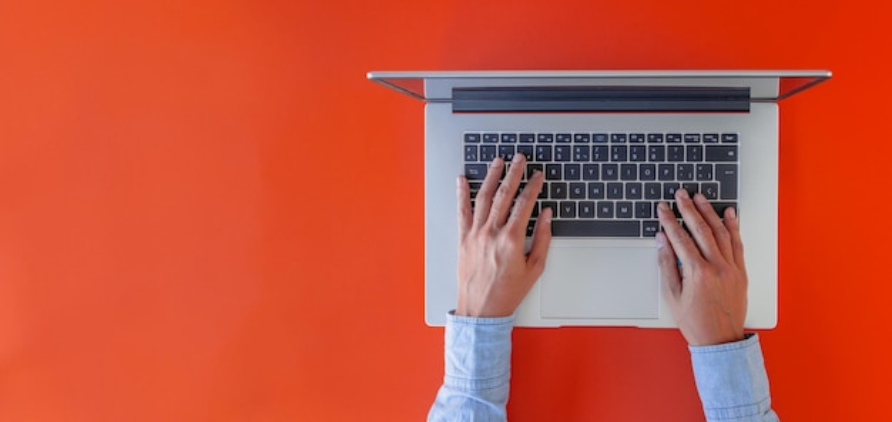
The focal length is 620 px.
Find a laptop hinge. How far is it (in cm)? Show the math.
Position in the image: (600, 100)
Edge pixels: (452, 100), (748, 100)
Size in pixels = 748 − 452 = 296 px
Physical size ≈ 28.7 cm
Depth = focal length × physical size ÷ size in pixels = 620 × 28.7 ÷ 296 = 60.1 cm
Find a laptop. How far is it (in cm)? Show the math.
Position in the image: (607, 177)
Edge pixels: (428, 173), (774, 181)
Size in pixels = √((774 − 428)² + (181 − 173)²) = 346 px
Physical size ≈ 33.6 cm
Depth = focal length × physical size ÷ size in pixels = 620 × 33.6 ÷ 346 = 60.2 cm
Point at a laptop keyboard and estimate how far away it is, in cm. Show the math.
Position in the image: (612, 174)
Edge pixels: (466, 171), (737, 177)
Size in pixels = √((737 − 466)² + (177 − 171)²) = 271 px
Physical size ≈ 26.1 cm
Depth = focal length × physical size ÷ size in pixels = 620 × 26.1 ÷ 271 = 59.7 cm
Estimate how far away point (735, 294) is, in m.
0.590
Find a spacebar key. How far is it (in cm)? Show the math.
Position in the image: (594, 228)
Edge pixels: (552, 227), (640, 228)
Size in pixels = √((640 − 552)² + (228 − 227)²) = 88 px
Physical size ≈ 8.5 cm
Depth = focal length × physical size ÷ size in pixels = 620 × 8.5 ÷ 88 = 59.9 cm
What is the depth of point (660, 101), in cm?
59.0
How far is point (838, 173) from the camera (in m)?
0.625
